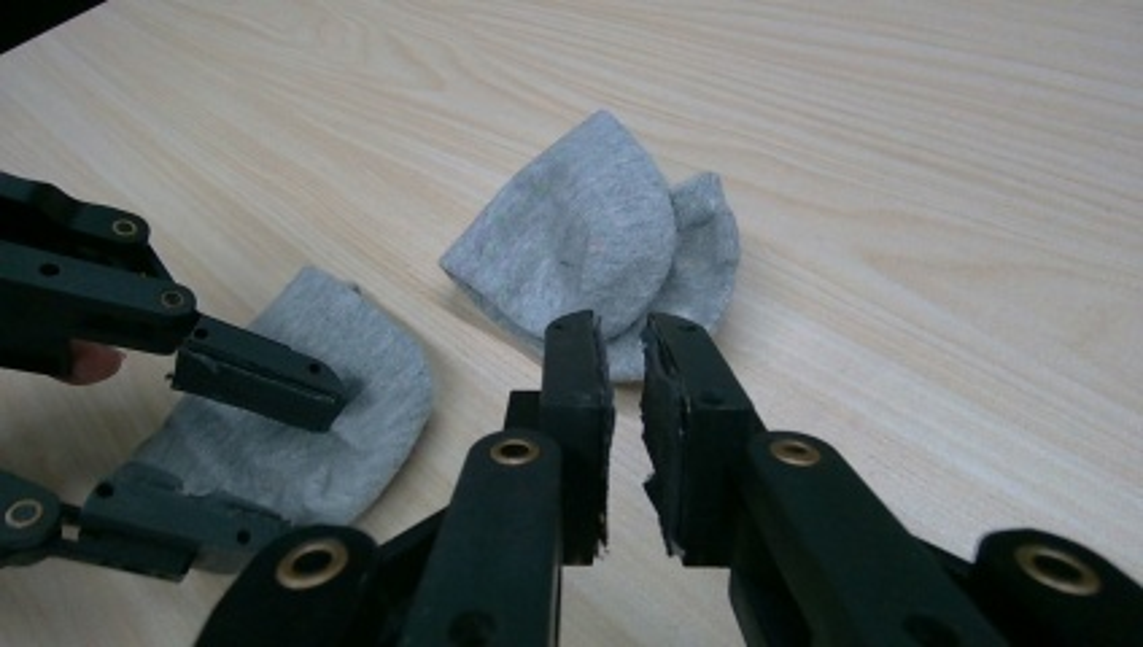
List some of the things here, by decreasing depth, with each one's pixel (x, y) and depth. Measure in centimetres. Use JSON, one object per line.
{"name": "gray fabric cap", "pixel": [589, 222], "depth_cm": 16.9}
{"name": "gray fabric cap", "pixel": [292, 473], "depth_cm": 16.2}

